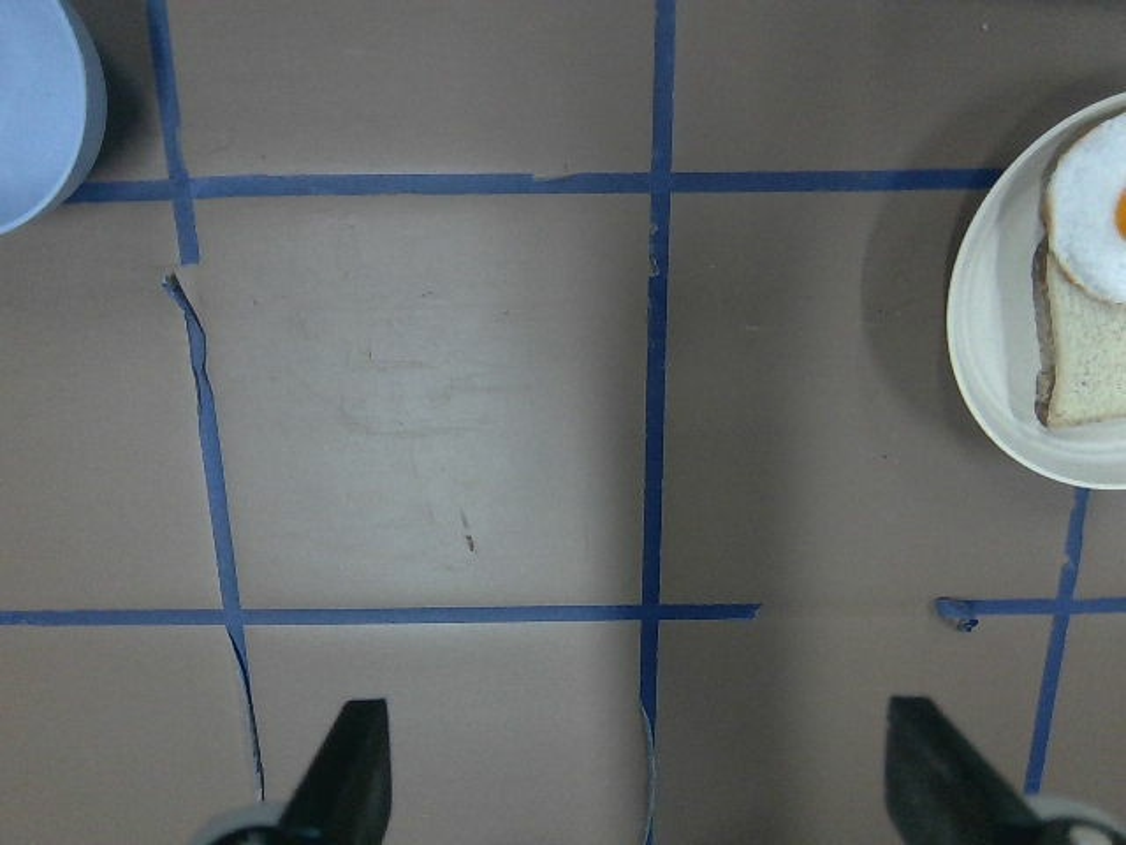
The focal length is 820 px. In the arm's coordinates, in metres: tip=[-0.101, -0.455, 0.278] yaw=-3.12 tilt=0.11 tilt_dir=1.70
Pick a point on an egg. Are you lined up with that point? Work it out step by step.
Egg: pixel (1084, 194)
Going straight down, the gripper lands at: (587, 415)
Error right in the picture ≈ 0.235 m
Error up in the picture ≈ 0.108 m
Picture right, in the arm's axes = (cos(yaw), sin(yaw)) = (cos(-3.12), sin(-3.12)) = (-1.000, -0.022)
Picture up, in the arm's axes = (-sin(yaw), cos(yaw)) = (0.022, -1.000)
Move = error right · picture right + error up · picture up = 0.235 · (-1.000, -0.022) + 0.108 · (0.022, -1.000) = (-0.233, -0.113) m
Goal = tip + move = (-0.101, -0.455) + (-0.233, -0.113) = (-0.334, -0.568) m
Distance to move = √((-0.233)² + (-0.113)²) = 0.259 m
Lined up (within 0.02 m)? 0.259 ≥ 0.02, so no
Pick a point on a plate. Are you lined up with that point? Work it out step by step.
Plate: pixel (991, 315)
Going straight down, the gripper lands at: (587, 415)
Error right in the picture ≈ 0.206 m
Error up in the picture ≈ 0.050 m
Picture right, in the arm's axes = (cos(yaw), sin(yaw)) = (cos(-3.12), sin(-3.12)) = (-1.000, -0.022)
Picture up, in the arm's axes = (-sin(yaw), cos(yaw)) = (0.022, -1.000)
Move = error right · picture right + error up · picture up = 0.206 · (-1.000, -0.022) + 0.050 · (0.022, -1.000) = (-0.205, -0.055) m
Goal = tip + move = (-0.101, -0.455) + (-0.205, -0.055) = (-0.306, -0.510) m
Distance to move = √((-0.205)² + (-0.055)²) = 0.212 m
Lined up (within 0.02 m)? 0.212 ≥ 0.02, so no
